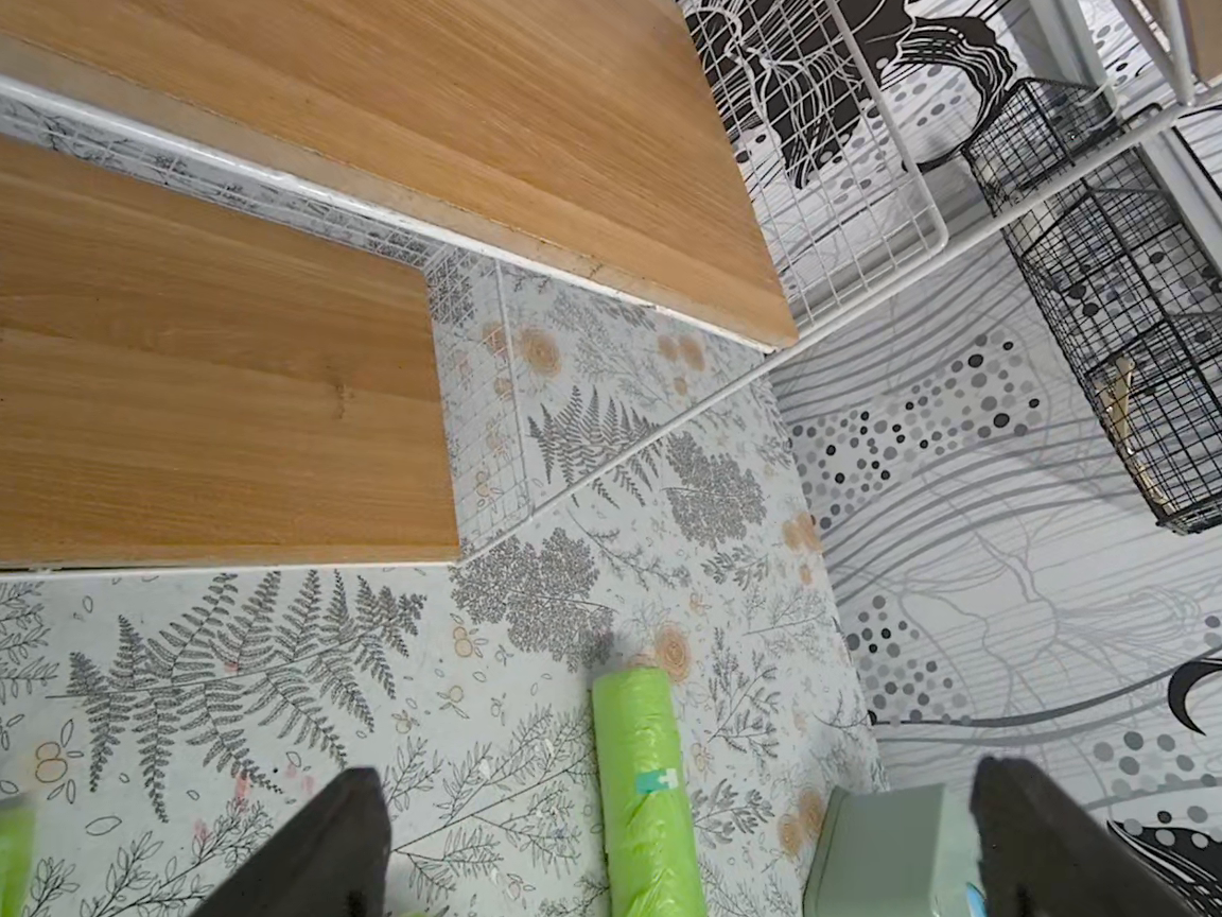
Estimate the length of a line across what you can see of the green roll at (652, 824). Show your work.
Real size ≈ 5.0 cm
Edges: (605, 829), (691, 821)
Size in the image = √((691 − 605)² + (829 − 821)²) = 86 px
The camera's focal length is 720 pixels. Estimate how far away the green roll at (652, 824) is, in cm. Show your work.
Depth = focal length × real size ÷ size in the image = 720 × 5.0 ÷ 86 = 41.9 cm
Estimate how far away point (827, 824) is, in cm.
58.7
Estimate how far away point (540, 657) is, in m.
0.45
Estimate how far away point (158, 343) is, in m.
0.34
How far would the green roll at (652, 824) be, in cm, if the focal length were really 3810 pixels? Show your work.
Depth = focal length × real size ÷ size in the image = 3810 × 5.0 ÷ 86 = 221.5 cm
